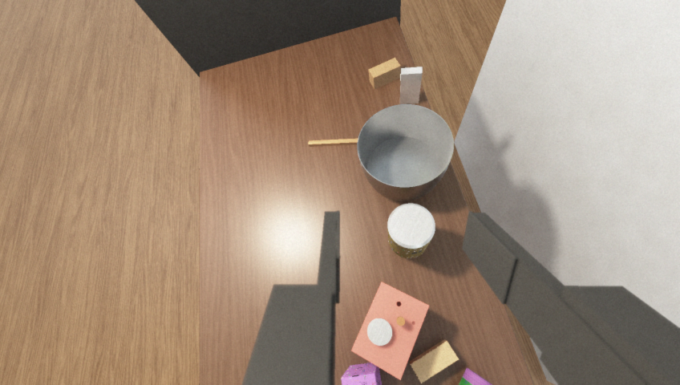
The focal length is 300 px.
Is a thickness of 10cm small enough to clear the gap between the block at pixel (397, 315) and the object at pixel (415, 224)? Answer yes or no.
no
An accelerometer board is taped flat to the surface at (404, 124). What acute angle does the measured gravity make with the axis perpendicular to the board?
83°
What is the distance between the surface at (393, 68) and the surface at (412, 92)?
8cm
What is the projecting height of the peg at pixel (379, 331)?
1cm
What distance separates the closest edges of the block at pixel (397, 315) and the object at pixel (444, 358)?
1cm
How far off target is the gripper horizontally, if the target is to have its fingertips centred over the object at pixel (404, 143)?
24cm
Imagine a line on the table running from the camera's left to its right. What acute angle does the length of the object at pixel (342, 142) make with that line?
3°
